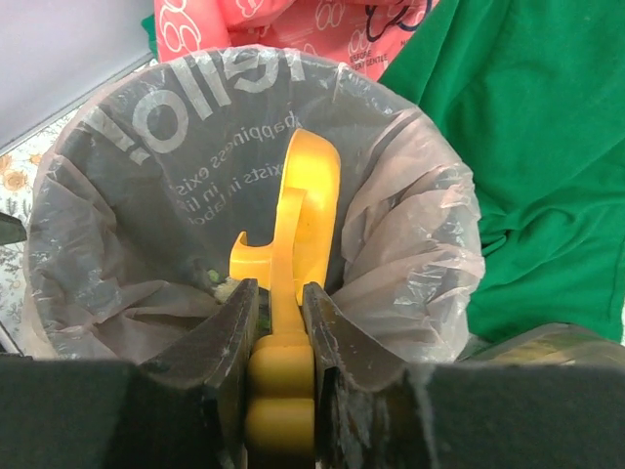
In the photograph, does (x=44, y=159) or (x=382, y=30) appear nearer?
(x=44, y=159)

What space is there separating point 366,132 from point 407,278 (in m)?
0.101

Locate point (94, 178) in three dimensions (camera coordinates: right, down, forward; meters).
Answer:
(-0.133, -0.034, 0.248)

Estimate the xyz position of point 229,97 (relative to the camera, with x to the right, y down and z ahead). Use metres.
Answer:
(-0.057, -0.095, 0.289)

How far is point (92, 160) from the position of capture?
245mm

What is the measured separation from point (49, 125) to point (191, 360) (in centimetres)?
63.5

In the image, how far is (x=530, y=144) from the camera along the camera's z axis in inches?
15.81

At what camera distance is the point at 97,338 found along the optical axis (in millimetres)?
205

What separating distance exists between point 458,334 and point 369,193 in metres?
0.102

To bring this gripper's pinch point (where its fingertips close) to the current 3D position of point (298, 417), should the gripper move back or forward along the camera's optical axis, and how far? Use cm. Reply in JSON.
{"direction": "back", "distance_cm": 5.8}

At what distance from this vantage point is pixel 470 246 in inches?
8.98

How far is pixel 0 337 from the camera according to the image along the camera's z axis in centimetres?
43.3

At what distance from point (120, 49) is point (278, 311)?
24.31 inches

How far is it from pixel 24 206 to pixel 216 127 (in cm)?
37.9

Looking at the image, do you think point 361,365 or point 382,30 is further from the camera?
point 382,30

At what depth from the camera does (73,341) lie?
0.196m

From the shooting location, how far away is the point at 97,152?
0.246 m

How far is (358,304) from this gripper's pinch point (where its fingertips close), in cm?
12.5

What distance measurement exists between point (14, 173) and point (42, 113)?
100 millimetres

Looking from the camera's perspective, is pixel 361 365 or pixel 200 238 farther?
pixel 200 238

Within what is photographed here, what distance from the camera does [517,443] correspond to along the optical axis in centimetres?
3.1

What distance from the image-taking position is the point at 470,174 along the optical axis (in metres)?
0.246

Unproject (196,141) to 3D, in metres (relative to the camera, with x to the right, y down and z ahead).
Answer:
(-0.081, -0.065, 0.291)

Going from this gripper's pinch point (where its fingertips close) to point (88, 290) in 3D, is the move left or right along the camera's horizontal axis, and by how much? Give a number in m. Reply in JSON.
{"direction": "left", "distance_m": 0.111}

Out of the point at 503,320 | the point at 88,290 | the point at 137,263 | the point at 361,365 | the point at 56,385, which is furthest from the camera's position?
the point at 503,320

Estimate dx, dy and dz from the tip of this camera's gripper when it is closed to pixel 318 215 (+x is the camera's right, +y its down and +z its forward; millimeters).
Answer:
(14, -29, 62)

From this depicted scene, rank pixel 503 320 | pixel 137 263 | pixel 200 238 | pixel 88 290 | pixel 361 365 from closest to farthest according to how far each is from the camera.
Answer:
1. pixel 361 365
2. pixel 88 290
3. pixel 137 263
4. pixel 200 238
5. pixel 503 320
